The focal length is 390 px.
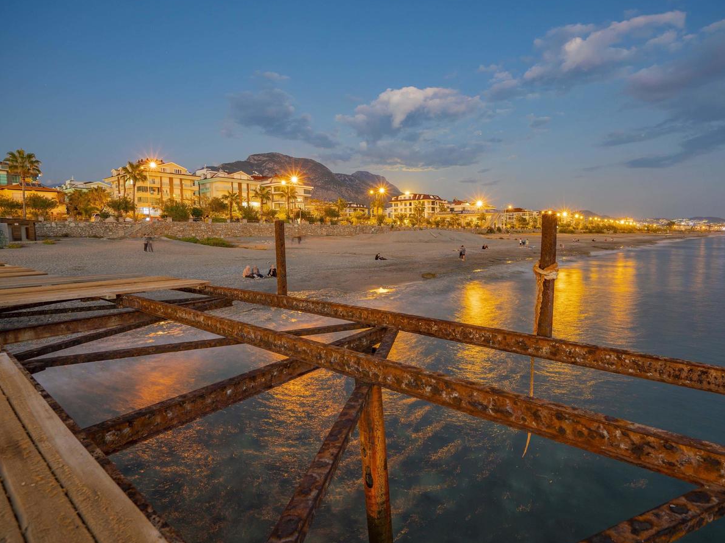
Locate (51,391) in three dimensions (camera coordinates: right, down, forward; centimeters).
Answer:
(-634, 247, 841)

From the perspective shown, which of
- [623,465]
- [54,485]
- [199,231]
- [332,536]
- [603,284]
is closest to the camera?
[54,485]

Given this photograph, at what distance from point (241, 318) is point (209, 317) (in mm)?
9264

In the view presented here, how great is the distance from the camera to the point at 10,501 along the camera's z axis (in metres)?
1.86

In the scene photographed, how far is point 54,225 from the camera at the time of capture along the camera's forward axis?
50234 mm

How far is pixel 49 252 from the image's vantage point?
33.3 m

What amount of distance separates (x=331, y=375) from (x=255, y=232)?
62.3 metres

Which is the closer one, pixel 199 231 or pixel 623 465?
pixel 623 465

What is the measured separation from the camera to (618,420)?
1991 millimetres

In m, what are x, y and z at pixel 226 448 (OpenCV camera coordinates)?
(-2.22, 2.92, 6.55)

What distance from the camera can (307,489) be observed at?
2472 millimetres

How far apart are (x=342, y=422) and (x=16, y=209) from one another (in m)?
83.9

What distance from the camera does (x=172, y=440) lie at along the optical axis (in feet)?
22.4

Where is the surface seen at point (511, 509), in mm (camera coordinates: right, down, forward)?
(2103, 3341, 5293)

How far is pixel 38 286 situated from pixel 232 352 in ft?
14.6

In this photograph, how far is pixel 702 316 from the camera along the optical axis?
697 inches

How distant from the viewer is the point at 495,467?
6160 millimetres

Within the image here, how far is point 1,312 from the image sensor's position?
316 inches

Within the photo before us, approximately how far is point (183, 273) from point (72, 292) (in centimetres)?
1925

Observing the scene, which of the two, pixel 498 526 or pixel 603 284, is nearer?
pixel 498 526

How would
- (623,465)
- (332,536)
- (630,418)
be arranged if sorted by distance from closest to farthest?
(332,536), (623,465), (630,418)

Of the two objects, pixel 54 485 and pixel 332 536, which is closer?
pixel 54 485

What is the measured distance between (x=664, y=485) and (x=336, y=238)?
2514 inches
